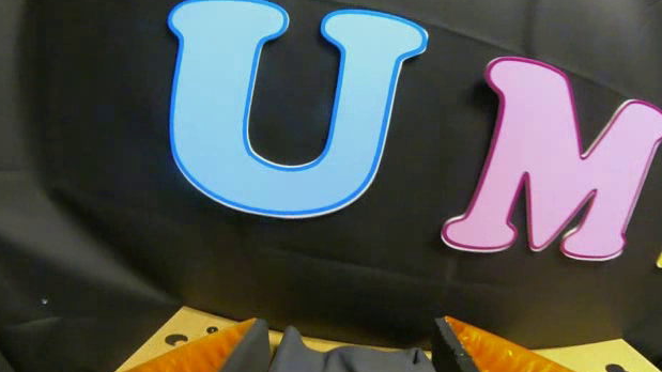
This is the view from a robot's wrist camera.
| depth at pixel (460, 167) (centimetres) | 40.7 |
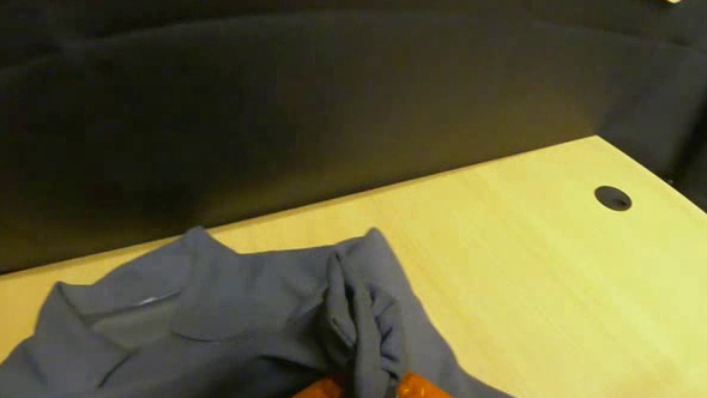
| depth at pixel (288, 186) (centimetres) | 34.2 |
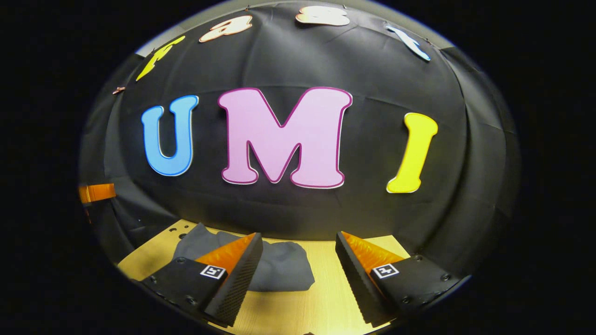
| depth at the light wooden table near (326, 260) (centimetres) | 45.5 |
